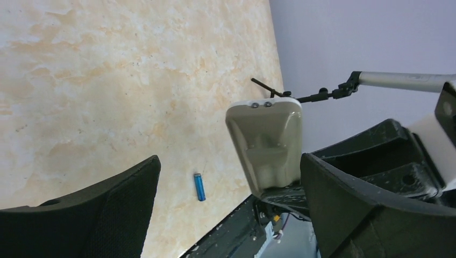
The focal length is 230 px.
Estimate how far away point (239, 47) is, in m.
0.535
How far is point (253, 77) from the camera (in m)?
0.582
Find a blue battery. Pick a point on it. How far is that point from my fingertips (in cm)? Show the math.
Where the fingertips would meet: pixel (231, 159), depth ≈ 14.9 cm
Blue battery: pixel (198, 179), depth ≈ 35.7 cm
Forward = object depth − fingertip depth = 35.7 − 14.9 = 20.8 cm
Right of the fingertips ≈ -5.1 cm
Down from the fingertips ≈ 5.9 cm
Distance = √(forward² + right² + down²) = √(20.8² + (-5.1)² + 5.9²) = 22.2 cm
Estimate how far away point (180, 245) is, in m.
0.320
